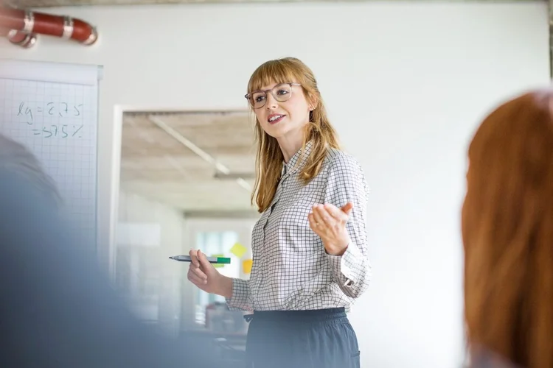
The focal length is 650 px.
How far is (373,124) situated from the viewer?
3.52m

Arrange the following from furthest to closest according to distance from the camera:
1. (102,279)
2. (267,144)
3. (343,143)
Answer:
(343,143) > (267,144) > (102,279)

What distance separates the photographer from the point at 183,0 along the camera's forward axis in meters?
3.63

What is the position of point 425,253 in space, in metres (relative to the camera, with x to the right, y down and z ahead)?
(0.79, 0.37, 3.44)

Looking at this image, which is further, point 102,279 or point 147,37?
point 147,37

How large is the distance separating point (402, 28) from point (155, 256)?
1.87m

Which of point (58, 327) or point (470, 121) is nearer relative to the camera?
point (58, 327)

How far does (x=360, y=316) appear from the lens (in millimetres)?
3395

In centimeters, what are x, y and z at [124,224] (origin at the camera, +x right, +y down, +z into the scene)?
(-85, 22, 364)

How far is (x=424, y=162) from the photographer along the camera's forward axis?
3.50 metres

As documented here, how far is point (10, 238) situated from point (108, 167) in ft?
10.5

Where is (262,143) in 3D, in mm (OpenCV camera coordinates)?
(-38, -113, 1828)

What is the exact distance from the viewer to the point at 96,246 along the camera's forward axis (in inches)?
18.7

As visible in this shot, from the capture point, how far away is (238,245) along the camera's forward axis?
3592 millimetres

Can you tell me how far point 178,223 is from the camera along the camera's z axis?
3688 mm

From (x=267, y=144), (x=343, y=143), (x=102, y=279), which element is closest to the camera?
(x=102, y=279)

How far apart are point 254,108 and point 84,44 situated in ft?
7.22

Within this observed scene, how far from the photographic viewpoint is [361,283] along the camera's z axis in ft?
4.44

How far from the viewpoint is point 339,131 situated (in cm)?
353

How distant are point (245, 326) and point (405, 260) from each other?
3.07 feet

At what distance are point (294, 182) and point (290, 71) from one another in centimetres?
32

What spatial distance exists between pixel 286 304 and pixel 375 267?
6.73ft

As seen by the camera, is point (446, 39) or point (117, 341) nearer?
point (117, 341)
